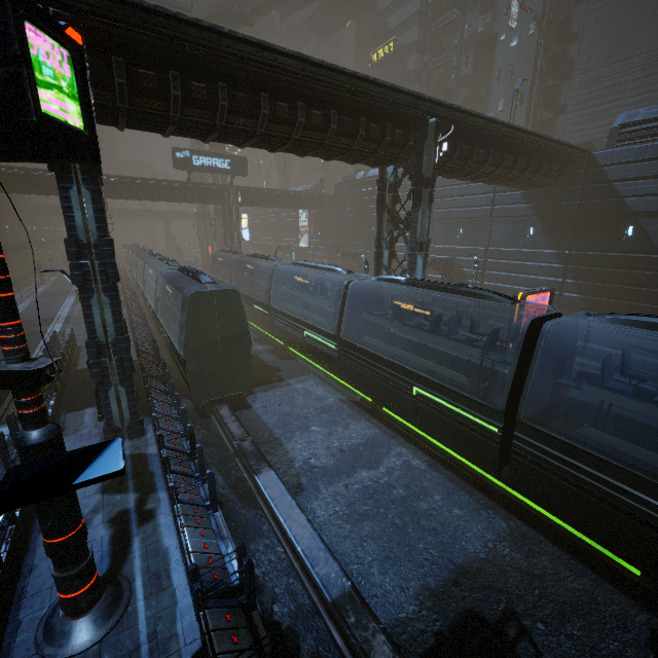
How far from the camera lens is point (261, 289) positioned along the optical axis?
94.8 ft

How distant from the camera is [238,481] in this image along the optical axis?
1083 centimetres

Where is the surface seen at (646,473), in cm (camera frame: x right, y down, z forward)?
(658, 300, 682)

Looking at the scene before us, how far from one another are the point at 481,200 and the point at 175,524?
29187mm

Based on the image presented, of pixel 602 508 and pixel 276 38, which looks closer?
pixel 602 508

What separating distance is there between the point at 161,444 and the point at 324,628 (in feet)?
19.6

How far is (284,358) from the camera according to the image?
21859 mm

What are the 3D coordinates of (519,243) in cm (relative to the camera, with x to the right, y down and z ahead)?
(1453, -654, 2506)

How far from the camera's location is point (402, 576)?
26.3 feet

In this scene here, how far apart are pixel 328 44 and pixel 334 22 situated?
11210 millimetres

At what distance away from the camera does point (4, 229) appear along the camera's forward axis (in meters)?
50.8

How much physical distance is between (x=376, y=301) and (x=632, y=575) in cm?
1094

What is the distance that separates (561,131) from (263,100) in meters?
33.2

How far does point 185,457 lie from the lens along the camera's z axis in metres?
9.98

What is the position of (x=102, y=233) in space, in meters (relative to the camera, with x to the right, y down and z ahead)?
(-6.57, -2.76, 9.54)

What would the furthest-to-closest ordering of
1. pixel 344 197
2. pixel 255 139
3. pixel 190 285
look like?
pixel 344 197, pixel 190 285, pixel 255 139

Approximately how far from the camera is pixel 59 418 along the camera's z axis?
492 inches

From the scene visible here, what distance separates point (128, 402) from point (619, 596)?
14.4 metres

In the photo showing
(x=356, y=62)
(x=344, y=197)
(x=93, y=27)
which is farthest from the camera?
(x=356, y=62)

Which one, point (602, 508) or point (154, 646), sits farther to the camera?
point (602, 508)

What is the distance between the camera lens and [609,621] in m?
7.13

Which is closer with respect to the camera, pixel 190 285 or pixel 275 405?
pixel 275 405

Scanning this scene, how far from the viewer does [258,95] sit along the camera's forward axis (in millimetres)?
10633
